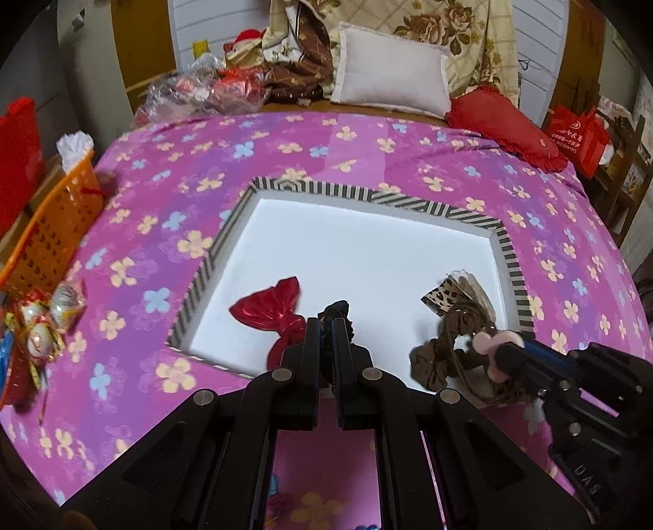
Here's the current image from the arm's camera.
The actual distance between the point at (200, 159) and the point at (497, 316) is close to 0.527 m.
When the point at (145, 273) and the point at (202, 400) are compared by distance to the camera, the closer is the point at (202, 400).
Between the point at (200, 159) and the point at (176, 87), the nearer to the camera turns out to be the point at (200, 159).
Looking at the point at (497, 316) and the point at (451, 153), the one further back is the point at (451, 153).
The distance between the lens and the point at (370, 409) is 0.068 m.
